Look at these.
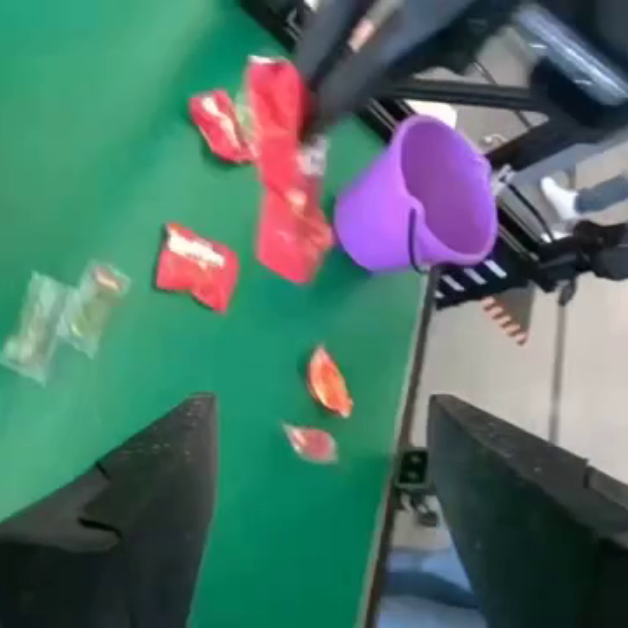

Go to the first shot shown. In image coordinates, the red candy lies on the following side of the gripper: left.
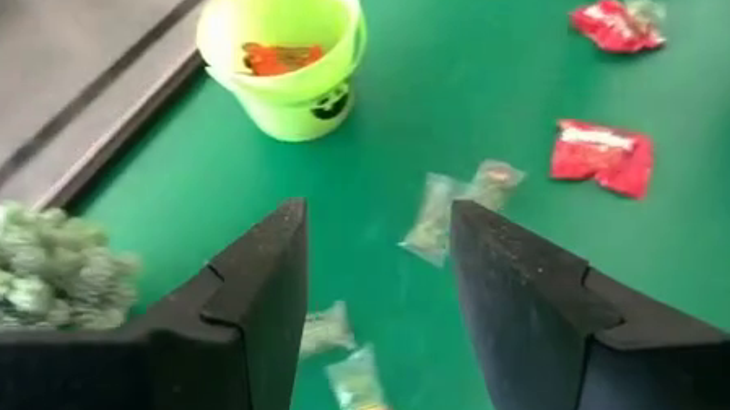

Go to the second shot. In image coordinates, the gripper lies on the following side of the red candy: left.
